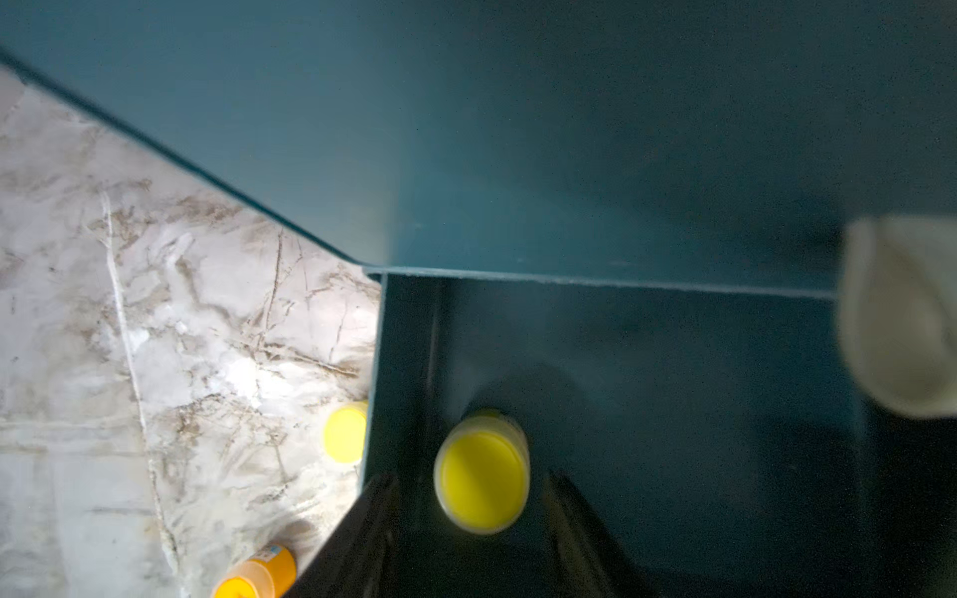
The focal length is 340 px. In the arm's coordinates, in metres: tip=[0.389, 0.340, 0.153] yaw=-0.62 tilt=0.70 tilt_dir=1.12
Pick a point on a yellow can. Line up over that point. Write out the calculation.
Yellow can: pixel (483, 470)
Going straight down, the gripper lands at: (482, 469)
Gap right in the picture ≈ 0.001 m
Gap up in the picture ≈ -0.001 m
Picture right, in the arm's axes = (cos(yaw), sin(yaw)) = (cos(-0.62), sin(-0.62)) = (0.814, -0.581)
Picture up, in the arm's axes = (-sin(yaw), cos(yaw)) = (0.581, 0.814)
Move = gap right × picture right + gap up × picture up = 0.001 × (0.814, -0.581) + (-0.001) × (0.581, 0.814) = (0.000, -0.001) m
Goal = tip + move = (0.389, 0.340) + (0.000, -0.001) = (0.389, 0.339) m
Distance to move = √(0.000² + (-0.001)²) = 0.001 m
Lined up to begin with (within 0.02 m)? 0.001 < 0.02, so yes
